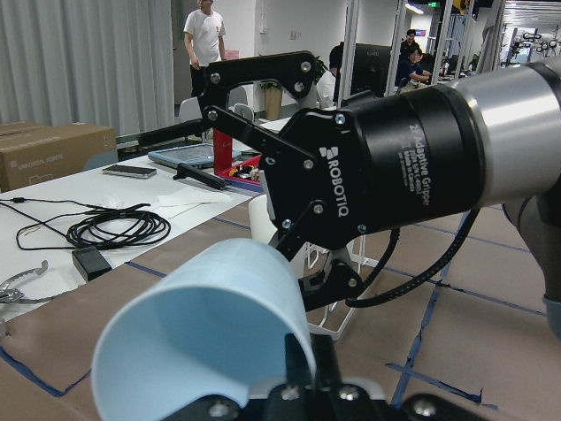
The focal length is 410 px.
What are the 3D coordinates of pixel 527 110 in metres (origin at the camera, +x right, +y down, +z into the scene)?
(0.124, -0.050, 0.205)

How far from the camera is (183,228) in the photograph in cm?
101.3

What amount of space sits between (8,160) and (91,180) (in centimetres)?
157.8

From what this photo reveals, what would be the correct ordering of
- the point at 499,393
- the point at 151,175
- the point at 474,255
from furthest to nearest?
the point at 151,175, the point at 474,255, the point at 499,393

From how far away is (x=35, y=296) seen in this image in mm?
723

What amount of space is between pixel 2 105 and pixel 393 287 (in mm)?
3574

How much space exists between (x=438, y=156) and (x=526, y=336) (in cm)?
50.3

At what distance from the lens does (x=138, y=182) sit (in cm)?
130.6

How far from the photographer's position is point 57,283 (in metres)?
0.77

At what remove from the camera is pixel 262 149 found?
0.720ft

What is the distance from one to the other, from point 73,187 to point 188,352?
3.959 feet

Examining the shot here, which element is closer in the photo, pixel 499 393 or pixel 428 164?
pixel 428 164

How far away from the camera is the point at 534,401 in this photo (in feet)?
1.53

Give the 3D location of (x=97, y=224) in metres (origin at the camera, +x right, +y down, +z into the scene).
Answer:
(-0.446, 0.033, 1.004)

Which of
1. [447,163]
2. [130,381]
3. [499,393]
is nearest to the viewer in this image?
[130,381]

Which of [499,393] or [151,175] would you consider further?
[151,175]

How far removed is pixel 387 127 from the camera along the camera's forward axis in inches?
8.29

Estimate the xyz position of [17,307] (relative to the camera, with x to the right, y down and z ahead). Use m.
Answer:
(-0.437, 0.161, 0.681)

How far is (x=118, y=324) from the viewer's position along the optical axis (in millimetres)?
152

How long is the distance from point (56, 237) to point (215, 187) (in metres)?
0.49

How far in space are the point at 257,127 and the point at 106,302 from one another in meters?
0.48

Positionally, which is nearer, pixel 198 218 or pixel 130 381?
pixel 130 381

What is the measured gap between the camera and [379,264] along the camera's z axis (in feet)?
1.22
